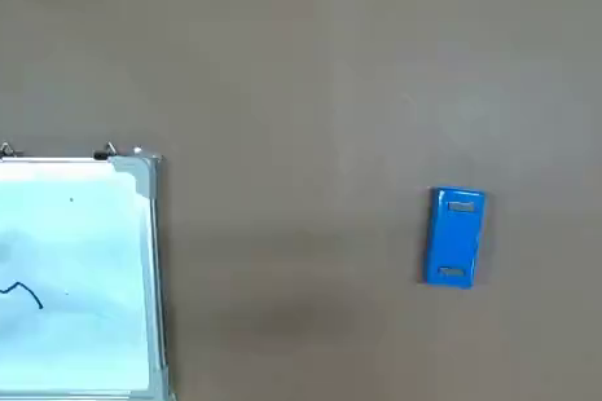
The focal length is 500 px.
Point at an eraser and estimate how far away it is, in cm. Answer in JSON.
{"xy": [456, 238], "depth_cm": 54.9}
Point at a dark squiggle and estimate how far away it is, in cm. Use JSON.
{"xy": [11, 289], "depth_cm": 58.5}
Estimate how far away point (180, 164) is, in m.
0.571
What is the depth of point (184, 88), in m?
0.557
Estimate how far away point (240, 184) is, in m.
0.574
